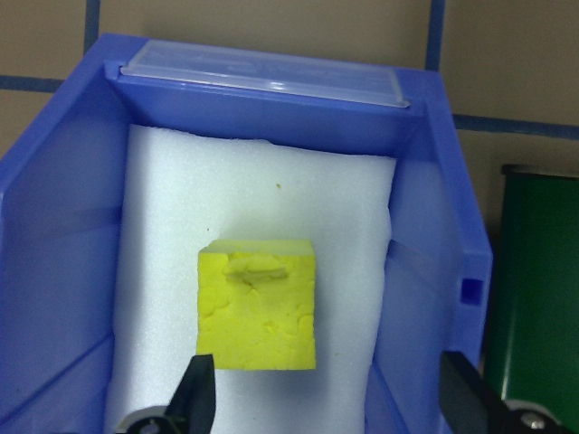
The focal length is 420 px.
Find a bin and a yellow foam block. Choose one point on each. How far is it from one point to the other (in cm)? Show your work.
Bin: at (63, 169), depth ≈ 19.7 cm
Yellow foam block: at (256, 284), depth ≈ 20.3 cm
Difference across the image ≈ 10.6 cm
Depth difference = 20.3 − 19.7 = 0.6 cm
Straight-line distance = √(difference across the image² + depth difference²) = √(10.6² + 0.6²) = 10.6 cm
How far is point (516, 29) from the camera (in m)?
0.27
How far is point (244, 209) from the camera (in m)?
0.26
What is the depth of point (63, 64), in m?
0.27
